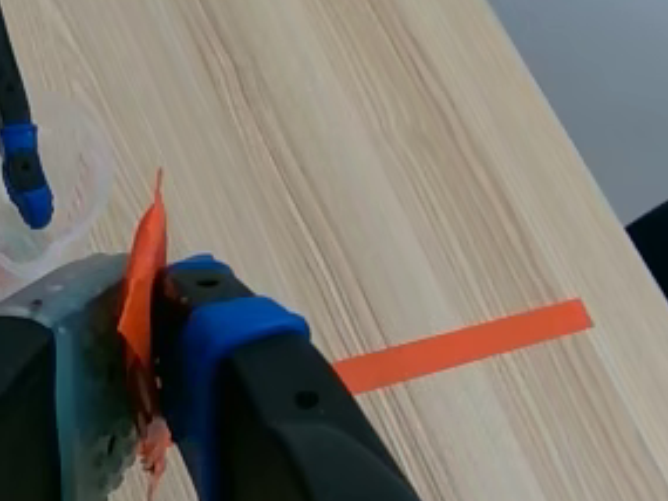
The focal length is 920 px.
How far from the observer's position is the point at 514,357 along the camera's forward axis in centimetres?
53.6

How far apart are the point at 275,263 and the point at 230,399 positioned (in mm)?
412

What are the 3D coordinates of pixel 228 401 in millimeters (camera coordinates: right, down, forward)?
(-12, 17, 100)

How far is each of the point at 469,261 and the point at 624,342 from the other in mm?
107

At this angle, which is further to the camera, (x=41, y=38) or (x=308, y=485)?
(x=41, y=38)

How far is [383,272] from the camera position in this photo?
533mm

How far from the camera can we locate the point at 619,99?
1.144m

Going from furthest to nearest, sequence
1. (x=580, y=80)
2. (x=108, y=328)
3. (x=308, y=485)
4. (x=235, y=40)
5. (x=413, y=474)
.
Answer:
1. (x=580, y=80)
2. (x=235, y=40)
3. (x=413, y=474)
4. (x=108, y=328)
5. (x=308, y=485)

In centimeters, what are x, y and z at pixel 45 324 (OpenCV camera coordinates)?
(-3.2, 0.8, 9.9)

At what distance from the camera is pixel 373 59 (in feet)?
2.016

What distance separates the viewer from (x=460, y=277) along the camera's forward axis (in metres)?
0.551

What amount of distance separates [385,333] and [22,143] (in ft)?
0.963

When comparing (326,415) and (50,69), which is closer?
(326,415)

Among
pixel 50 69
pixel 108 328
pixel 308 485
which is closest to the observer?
pixel 308 485

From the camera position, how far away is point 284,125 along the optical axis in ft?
1.839

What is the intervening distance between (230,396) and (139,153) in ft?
1.418

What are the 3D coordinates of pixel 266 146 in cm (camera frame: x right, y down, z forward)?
(-4.1, -6.2, 54.7)

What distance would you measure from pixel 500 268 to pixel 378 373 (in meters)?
0.115

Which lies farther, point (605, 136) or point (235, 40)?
point (605, 136)

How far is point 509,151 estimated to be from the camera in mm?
617

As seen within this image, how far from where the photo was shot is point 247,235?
512mm

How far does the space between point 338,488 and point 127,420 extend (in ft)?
0.180

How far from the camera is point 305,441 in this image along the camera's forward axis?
8.1cm
